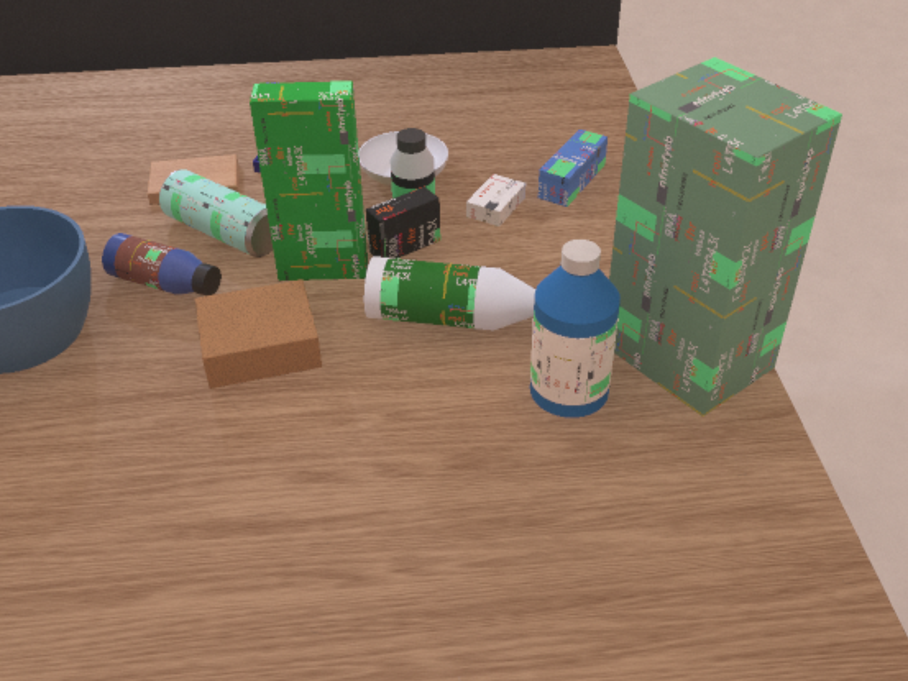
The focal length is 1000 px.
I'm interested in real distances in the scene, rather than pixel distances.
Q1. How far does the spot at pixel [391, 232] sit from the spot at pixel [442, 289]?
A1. about 12 centimeters

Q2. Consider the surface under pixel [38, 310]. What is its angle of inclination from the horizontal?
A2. about 86°

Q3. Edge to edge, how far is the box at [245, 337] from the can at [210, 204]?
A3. about 8 centimeters

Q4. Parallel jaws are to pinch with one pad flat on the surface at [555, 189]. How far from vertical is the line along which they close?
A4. about 90°

